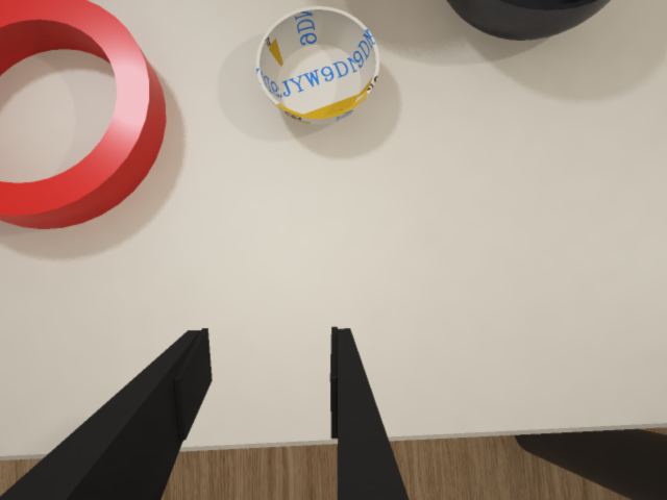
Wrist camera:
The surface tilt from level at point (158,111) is 90°.
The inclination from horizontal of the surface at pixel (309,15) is 78°.
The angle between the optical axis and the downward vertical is 12°.
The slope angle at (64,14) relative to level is 0°.
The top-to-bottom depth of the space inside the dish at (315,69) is 1.8 cm.
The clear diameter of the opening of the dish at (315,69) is 5.1 cm.
